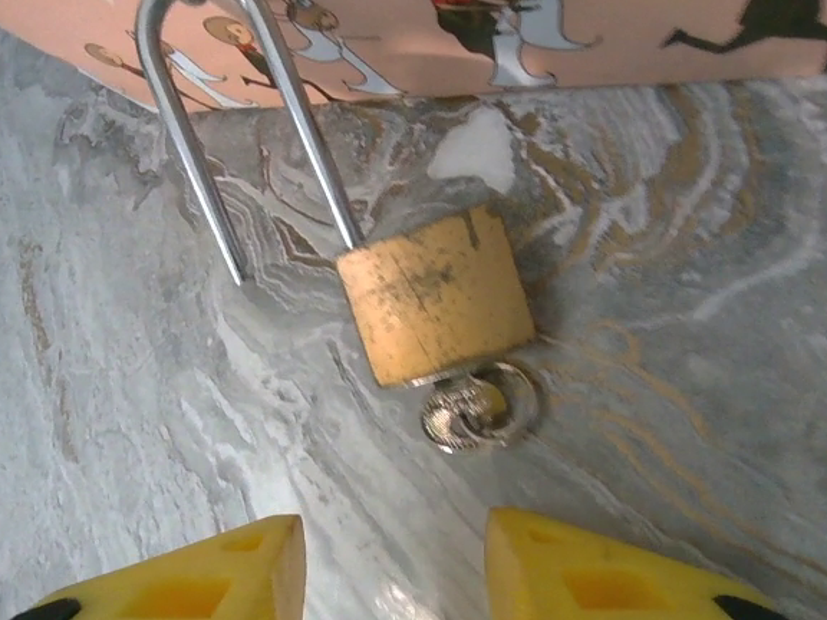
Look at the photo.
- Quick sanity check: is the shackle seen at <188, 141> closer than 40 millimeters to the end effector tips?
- No
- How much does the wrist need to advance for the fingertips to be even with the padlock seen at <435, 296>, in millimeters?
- 14 millimeters
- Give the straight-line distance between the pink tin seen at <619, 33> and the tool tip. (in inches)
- 3.5 inches
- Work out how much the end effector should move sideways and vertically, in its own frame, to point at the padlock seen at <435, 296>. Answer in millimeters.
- Right 6 millimeters and up 38 millimeters
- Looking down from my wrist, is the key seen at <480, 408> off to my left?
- No
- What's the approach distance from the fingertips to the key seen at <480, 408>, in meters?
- 0.018 meters
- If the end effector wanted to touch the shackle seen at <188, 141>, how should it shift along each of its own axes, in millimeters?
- Left 38 millimeters, up 59 millimeters and forward 38 millimeters
